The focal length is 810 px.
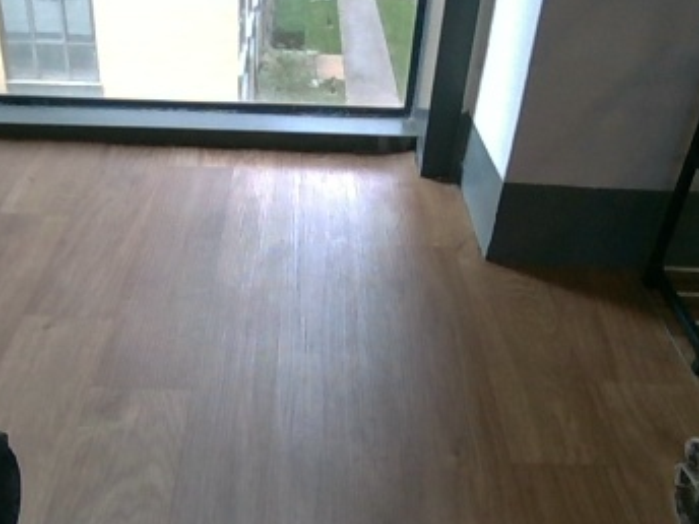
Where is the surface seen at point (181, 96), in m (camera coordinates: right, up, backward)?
(-0.304, 0.299, -1.455)

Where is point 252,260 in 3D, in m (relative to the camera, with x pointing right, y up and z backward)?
(-0.127, 0.001, -1.052)

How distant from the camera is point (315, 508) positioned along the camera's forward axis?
0.709m

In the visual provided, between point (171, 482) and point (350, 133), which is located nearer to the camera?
point (171, 482)

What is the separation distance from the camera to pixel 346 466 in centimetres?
75.3

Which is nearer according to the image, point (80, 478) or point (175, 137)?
point (80, 478)

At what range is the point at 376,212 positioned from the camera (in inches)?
47.35

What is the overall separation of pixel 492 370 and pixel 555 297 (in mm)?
187

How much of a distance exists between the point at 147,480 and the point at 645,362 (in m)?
0.558

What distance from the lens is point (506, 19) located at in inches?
42.15

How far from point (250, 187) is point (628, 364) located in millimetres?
603

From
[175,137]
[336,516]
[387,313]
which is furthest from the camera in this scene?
[175,137]

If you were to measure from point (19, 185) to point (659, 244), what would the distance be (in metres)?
0.912

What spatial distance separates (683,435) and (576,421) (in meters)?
0.103

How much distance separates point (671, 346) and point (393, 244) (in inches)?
14.44

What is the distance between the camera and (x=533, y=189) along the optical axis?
3.413 feet

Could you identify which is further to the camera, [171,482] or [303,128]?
[303,128]

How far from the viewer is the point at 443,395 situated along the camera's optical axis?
848mm

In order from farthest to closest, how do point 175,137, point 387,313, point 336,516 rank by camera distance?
point 175,137, point 387,313, point 336,516

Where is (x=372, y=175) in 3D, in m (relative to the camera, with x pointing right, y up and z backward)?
(0.035, 0.137, -1.315)

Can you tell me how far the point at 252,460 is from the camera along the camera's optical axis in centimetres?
75.0

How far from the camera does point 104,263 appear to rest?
3.363 ft

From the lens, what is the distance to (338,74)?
1.440 metres
